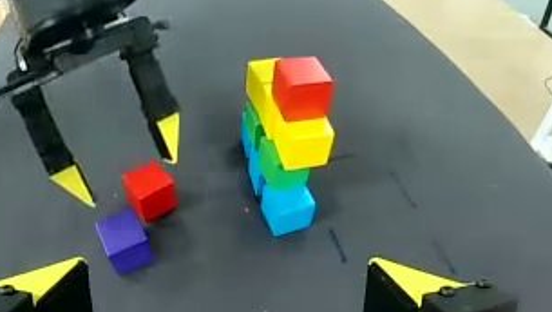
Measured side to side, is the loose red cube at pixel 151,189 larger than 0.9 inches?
Yes
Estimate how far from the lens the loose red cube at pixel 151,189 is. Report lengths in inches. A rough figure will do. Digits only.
11
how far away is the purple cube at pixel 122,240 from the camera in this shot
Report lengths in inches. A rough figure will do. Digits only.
9
